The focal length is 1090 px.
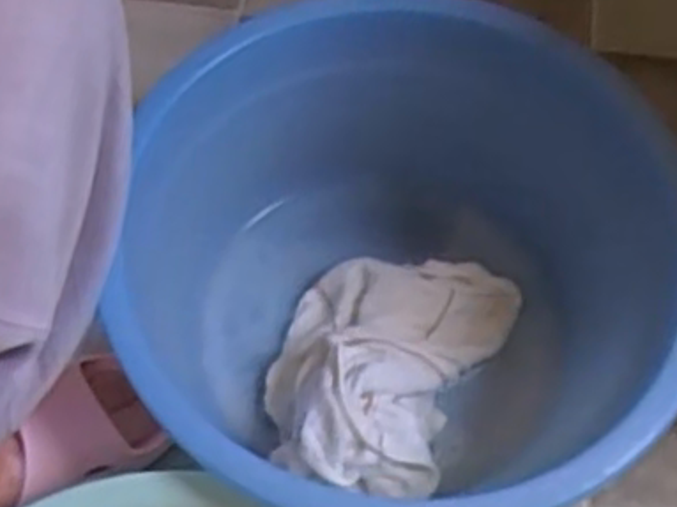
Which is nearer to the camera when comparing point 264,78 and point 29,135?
point 29,135

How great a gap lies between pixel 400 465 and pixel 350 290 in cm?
14.1

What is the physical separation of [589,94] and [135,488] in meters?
0.397

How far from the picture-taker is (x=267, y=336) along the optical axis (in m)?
0.814

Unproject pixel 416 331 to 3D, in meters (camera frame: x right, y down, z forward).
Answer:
(0.053, 0.055, 0.786)

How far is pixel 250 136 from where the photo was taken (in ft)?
2.610

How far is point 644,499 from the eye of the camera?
2.536ft

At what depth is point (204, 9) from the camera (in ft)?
3.186

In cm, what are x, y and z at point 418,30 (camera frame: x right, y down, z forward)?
(5.5, -15.6, 77.1)

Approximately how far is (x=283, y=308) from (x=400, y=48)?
0.211 metres

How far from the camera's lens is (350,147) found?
82.3 centimetres

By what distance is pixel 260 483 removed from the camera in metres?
0.596

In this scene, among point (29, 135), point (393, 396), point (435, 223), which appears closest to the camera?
point (29, 135)

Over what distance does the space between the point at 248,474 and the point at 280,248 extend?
0.878ft

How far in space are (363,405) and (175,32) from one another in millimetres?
423

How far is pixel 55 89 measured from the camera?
42.0 centimetres

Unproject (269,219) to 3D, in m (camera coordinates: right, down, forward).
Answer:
(-0.053, -0.026, 0.831)

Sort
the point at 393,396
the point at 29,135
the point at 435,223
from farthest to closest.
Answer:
the point at 435,223
the point at 393,396
the point at 29,135

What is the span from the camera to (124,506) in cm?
62.4

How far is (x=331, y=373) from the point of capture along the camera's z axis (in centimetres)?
72.6

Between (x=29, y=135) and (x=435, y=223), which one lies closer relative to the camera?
(x=29, y=135)
